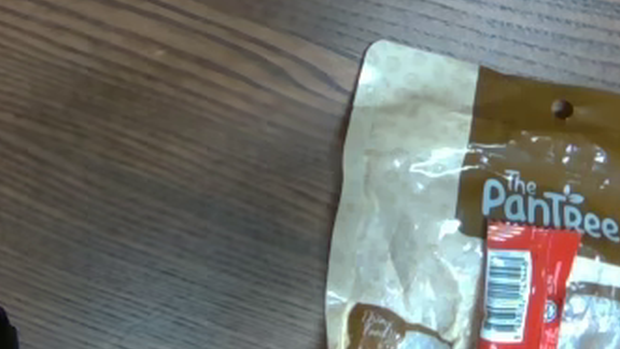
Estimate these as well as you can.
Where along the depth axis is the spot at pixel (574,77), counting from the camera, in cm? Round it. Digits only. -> 23
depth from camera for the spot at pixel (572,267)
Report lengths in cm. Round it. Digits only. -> 22
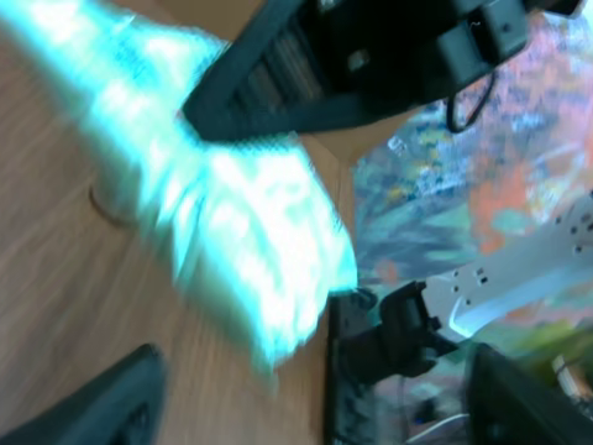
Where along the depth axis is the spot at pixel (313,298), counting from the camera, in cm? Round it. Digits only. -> 13
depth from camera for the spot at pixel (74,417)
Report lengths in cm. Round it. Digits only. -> 6
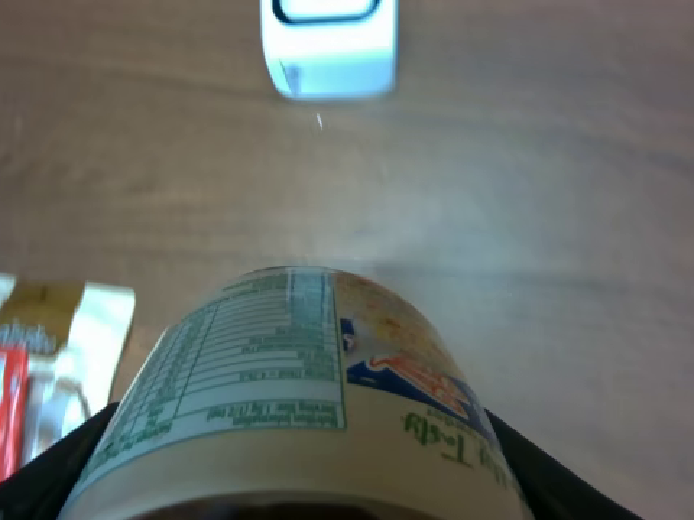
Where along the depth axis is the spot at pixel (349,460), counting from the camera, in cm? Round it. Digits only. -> 6
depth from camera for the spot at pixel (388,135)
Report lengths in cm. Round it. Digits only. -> 36
